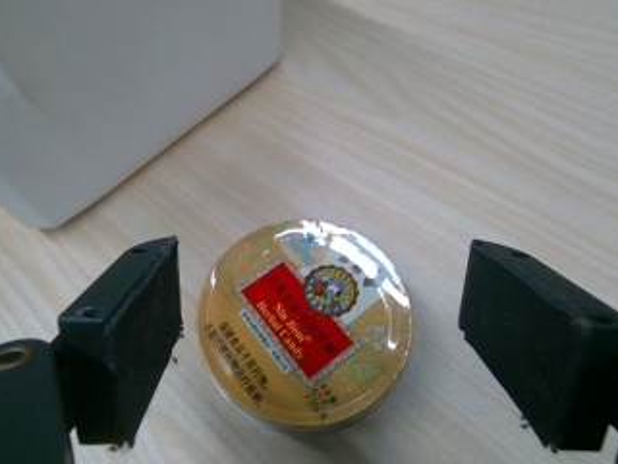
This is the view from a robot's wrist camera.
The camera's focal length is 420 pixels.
Work out how far the surface at (282, 105) is from the camera's viewpoint. A rough figure will do. Say it as you would aloud.
Twenty-two centimetres.
I need to know if the ungrasped candy tin at (306, 319) is closer than 30 centimetres to the camera.
Yes.
The surface at (288, 416) is how far from the camera? A rough figure will do. Say it as you would aloud.
Twelve centimetres.
Which is nearest the camera out of the surface at (545, 20) and the surface at (495, 113)?
The surface at (495, 113).
Tell me the distance from the camera to the surface at (82, 352). A rough figure will do. Say it as you would aloud.
Six centimetres.
what is distance between the surface at (400, 103) and the ungrasped candy tin at (306, 319)
A rough figure will do. Say it as you would aloud.
Fourteen centimetres.
